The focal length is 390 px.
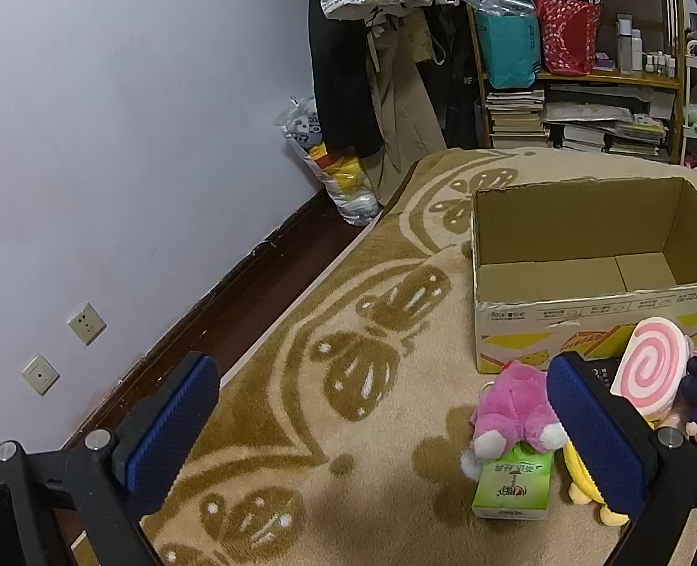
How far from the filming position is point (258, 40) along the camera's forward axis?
105.0 cm

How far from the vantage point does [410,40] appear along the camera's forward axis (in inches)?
40.13

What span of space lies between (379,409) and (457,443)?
0.262 feet

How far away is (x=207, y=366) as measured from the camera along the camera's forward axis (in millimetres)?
100

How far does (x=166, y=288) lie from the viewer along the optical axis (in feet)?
3.479

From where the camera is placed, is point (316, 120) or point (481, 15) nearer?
point (481, 15)

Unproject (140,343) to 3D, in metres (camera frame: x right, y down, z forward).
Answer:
(-0.613, 0.189, 1.019)

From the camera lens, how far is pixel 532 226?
36.6cm

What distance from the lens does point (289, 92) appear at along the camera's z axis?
1.203m

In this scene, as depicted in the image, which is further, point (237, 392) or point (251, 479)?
point (237, 392)

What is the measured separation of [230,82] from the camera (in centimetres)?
102.9

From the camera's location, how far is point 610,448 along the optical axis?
62mm

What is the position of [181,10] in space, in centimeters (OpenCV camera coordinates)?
(-49.9, -74.5, 82.3)

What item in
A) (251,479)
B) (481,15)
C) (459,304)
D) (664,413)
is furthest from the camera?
(481,15)

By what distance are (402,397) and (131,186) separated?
906mm

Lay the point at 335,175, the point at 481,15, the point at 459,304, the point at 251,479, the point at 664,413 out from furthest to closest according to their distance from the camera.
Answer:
1. the point at 335,175
2. the point at 481,15
3. the point at 459,304
4. the point at 251,479
5. the point at 664,413

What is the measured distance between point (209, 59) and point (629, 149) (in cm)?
136.3

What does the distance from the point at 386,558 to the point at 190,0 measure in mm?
1263

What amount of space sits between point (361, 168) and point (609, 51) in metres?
0.968

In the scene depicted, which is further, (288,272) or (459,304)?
(288,272)

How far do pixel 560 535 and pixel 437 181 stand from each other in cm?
57.3

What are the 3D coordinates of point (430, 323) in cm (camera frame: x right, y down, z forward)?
(8.6, 4.3, 40.4)

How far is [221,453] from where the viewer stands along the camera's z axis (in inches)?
13.91
